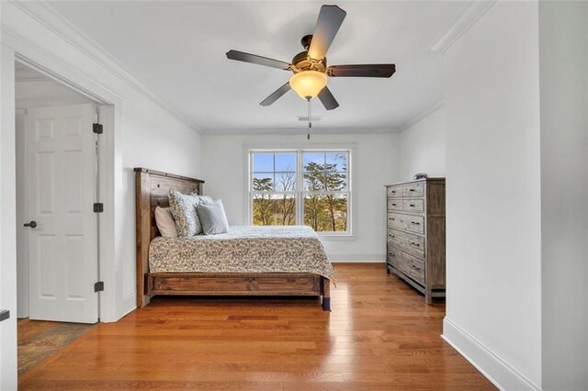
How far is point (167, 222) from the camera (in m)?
3.109
